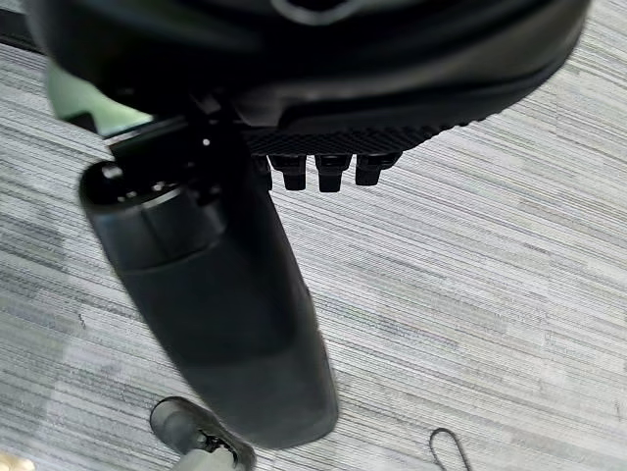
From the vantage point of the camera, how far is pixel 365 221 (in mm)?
673

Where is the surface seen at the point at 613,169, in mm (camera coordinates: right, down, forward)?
(824, -208, 793)

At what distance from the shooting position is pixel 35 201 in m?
0.60

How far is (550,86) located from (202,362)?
120.3 centimetres

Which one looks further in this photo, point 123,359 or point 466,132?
point 466,132

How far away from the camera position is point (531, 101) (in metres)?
0.85

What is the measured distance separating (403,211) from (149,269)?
0.69 metres

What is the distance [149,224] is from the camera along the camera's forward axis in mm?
48

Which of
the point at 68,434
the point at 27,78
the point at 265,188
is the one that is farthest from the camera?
the point at 27,78

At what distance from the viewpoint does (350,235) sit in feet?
2.16

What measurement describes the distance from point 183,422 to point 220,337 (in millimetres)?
554

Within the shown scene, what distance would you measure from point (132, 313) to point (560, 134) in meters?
1.15

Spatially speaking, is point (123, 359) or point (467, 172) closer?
point (123, 359)

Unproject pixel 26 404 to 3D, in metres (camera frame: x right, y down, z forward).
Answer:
(-0.489, 0.273, 0.493)

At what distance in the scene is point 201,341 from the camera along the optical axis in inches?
2.37

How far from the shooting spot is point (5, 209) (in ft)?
1.95

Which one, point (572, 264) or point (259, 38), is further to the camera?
point (572, 264)

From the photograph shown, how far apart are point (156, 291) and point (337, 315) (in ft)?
1.86

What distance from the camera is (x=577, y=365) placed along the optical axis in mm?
619

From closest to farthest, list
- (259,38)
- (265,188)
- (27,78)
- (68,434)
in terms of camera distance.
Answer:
(259,38), (265,188), (68,434), (27,78)

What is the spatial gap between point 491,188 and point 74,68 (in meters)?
0.85

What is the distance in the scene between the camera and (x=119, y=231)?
0.05m

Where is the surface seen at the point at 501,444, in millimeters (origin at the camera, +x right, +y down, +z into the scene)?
(360, 379, 558)
